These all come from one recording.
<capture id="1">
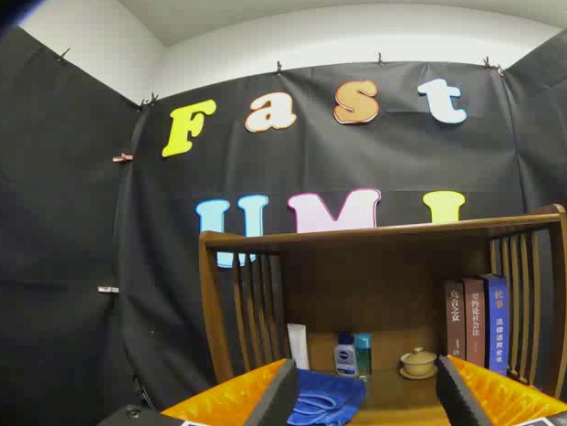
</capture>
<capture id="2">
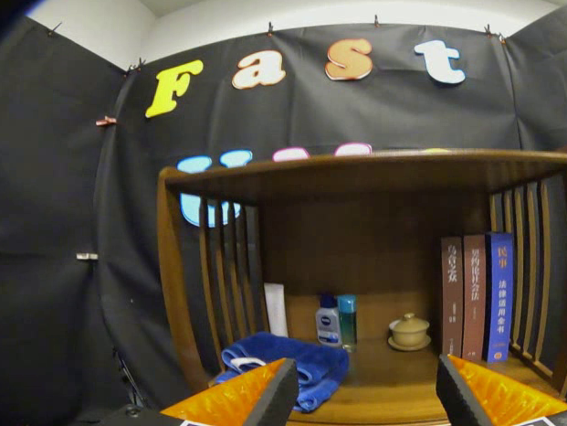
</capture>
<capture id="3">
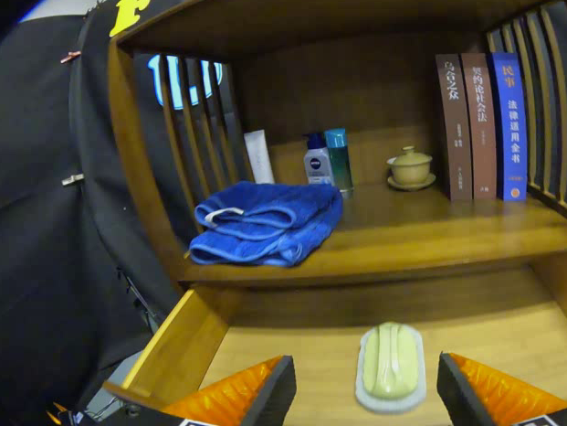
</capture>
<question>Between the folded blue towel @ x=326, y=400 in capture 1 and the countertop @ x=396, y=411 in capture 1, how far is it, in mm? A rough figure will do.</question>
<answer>141 millimeters.</answer>
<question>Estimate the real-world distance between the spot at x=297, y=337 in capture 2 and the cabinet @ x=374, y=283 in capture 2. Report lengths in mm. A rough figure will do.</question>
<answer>243 millimeters.</answer>
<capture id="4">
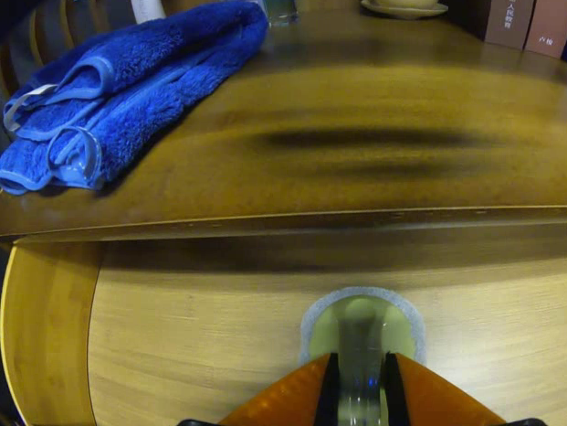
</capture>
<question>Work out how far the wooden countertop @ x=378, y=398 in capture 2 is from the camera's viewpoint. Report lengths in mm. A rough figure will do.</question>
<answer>348 millimeters.</answer>
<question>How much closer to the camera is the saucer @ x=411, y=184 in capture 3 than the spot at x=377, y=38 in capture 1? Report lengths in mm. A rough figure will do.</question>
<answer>892 millimeters.</answer>
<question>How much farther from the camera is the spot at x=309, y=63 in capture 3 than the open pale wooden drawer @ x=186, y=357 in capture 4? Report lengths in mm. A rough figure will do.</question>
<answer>355 millimeters.</answer>
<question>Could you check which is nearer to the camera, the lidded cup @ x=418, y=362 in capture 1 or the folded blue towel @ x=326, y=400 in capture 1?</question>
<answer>The folded blue towel.</answer>
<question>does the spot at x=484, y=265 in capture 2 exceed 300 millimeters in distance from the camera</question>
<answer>Yes.</answer>
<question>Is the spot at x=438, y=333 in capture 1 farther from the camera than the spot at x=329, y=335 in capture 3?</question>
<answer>Yes.</answer>
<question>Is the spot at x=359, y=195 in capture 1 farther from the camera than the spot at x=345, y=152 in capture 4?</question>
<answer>Yes.</answer>
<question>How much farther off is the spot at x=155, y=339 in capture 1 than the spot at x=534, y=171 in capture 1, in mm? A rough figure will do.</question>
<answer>289 millimeters.</answer>
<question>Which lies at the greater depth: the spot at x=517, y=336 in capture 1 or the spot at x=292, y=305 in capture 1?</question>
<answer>The spot at x=292, y=305 in capture 1.</answer>
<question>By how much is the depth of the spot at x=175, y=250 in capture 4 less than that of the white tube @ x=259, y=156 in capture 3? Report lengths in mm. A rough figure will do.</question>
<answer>330 millimeters.</answer>
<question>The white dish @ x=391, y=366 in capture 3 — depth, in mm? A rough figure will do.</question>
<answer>244 millimeters.</answer>
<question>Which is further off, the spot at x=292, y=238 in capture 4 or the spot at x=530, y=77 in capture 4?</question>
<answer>The spot at x=292, y=238 in capture 4.</answer>
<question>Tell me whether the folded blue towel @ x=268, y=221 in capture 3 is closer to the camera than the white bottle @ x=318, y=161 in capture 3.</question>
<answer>Yes.</answer>
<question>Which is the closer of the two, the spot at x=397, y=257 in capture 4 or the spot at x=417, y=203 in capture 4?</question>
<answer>The spot at x=417, y=203 in capture 4.</answer>
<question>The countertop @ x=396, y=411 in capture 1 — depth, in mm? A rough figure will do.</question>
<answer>400 millimeters.</answer>
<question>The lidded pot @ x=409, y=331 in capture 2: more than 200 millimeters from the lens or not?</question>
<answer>Yes.</answer>
